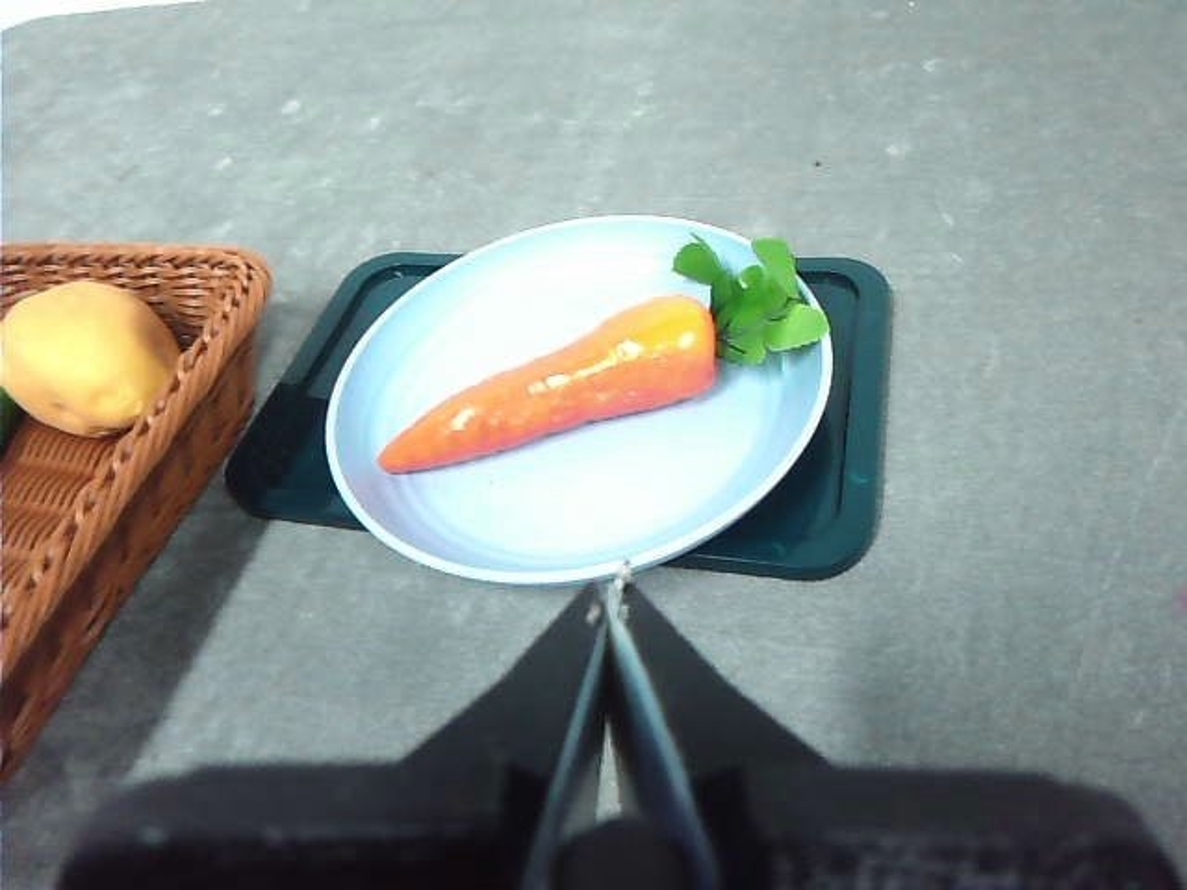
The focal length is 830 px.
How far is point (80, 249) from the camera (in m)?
0.388
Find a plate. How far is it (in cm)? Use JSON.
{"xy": [590, 499], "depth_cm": 31.2}
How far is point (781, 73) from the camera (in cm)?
49.8
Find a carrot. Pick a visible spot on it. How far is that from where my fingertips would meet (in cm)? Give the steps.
Where the fingertips would meet: at (614, 643), depth ≈ 12.3 cm
Carrot: at (644, 360), depth ≈ 30.9 cm
Forward = object depth - fingertip depth = 30.9 - 12.3 = 18.6 cm
Right of the fingertips ≈ 1.2 cm
Down from the fingertips ≈ -6.0 cm
Total distance = √(forward² + right² + down²) = √(18.6² + 1.2² + (-6.0)²) = 19.6 cm
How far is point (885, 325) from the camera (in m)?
0.343
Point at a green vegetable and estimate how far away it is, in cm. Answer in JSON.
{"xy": [761, 310], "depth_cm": 32.2}
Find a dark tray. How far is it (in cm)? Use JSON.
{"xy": [809, 529], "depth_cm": 29.1}
